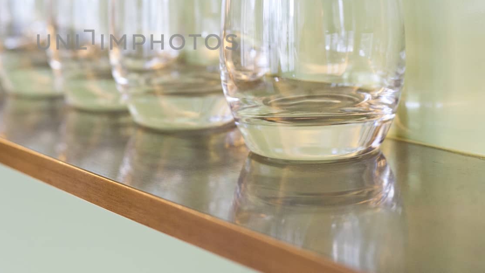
[request] How long is the glass base at column 314, row 138 at its longest point? Report lengths in millimetres.
[reply] ~63 millimeters.
